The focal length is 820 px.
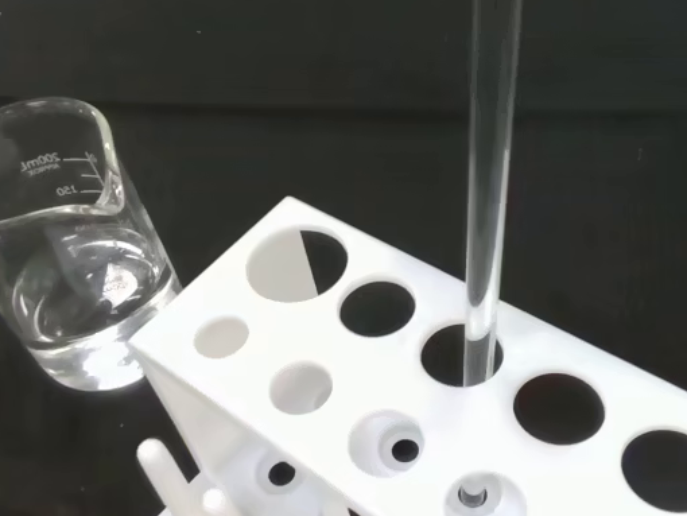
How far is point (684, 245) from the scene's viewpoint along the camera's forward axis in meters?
0.343

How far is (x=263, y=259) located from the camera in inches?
10.06

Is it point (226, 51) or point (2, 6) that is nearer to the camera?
point (226, 51)

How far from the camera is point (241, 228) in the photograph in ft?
1.266

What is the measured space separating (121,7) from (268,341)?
38.1 centimetres

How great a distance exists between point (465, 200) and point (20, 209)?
0.622ft

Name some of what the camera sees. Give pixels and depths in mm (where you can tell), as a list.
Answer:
- small glass beaker [51,248]
- white test tube rack [344,356]: 220 mm
- clear glass rod [489,147]

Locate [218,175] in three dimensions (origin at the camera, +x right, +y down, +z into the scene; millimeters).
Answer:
(-62, -41, 414)

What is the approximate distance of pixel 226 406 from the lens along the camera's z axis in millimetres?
216

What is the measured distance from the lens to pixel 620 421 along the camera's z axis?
19.5 centimetres

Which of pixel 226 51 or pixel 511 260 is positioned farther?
pixel 226 51

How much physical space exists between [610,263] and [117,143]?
0.260m

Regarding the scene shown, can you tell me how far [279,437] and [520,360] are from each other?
0.065 meters

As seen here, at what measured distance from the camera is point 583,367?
20.7cm

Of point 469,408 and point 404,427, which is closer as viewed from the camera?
point 469,408

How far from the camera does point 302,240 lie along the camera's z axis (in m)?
0.268

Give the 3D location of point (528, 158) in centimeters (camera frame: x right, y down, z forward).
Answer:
(8.8, -4.8, 39.1)

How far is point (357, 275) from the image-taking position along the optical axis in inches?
9.39
